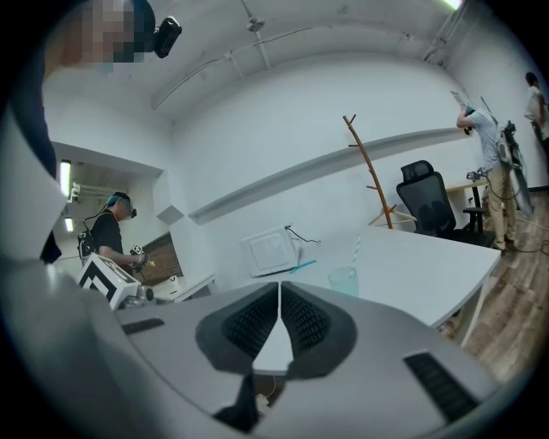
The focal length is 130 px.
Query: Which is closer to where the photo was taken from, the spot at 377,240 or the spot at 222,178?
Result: The spot at 377,240
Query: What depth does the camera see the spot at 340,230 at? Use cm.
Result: 118.8 cm
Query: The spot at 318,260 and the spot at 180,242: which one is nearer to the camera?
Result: The spot at 318,260
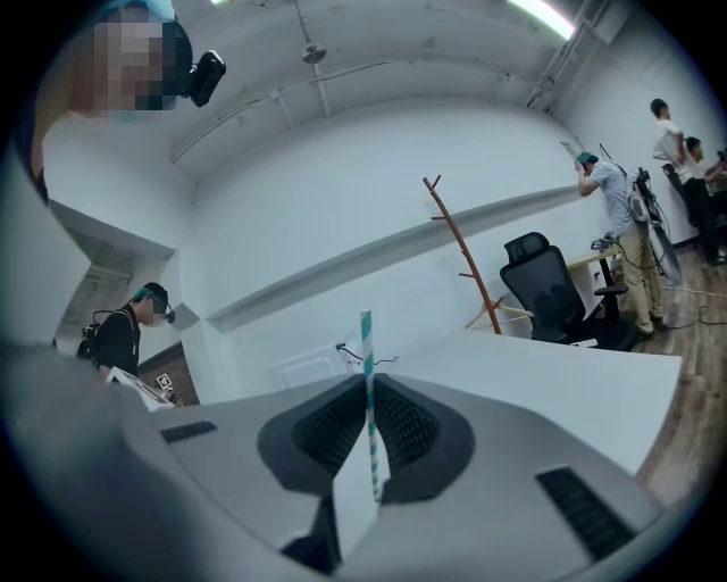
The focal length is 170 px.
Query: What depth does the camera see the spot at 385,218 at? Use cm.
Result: 109.0 cm
